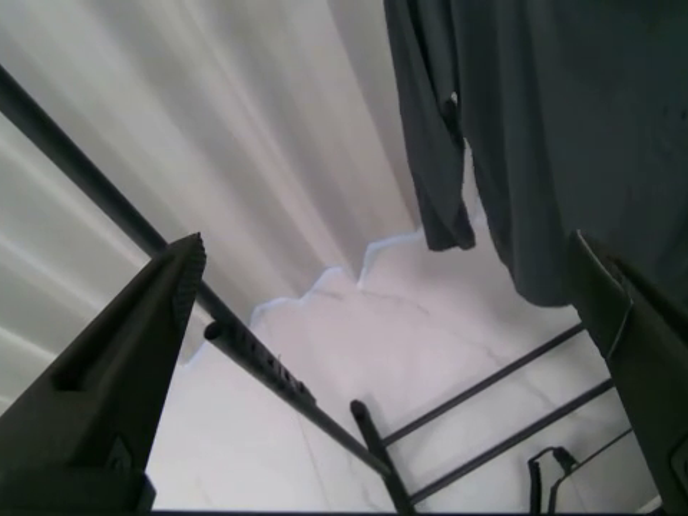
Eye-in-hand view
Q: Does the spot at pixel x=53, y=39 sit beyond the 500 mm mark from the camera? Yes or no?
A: Yes.
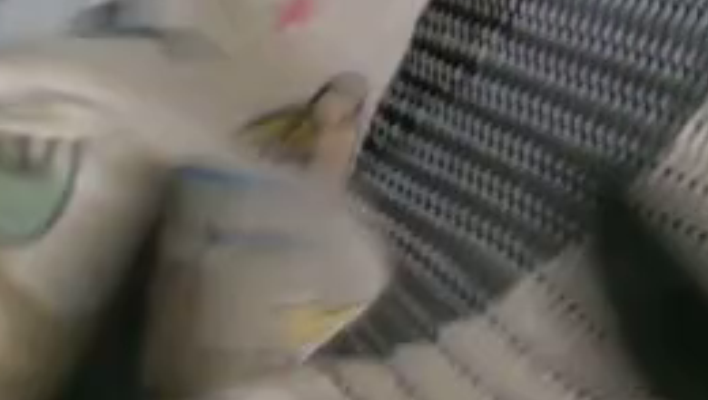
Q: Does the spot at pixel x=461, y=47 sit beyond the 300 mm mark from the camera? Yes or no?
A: Yes.
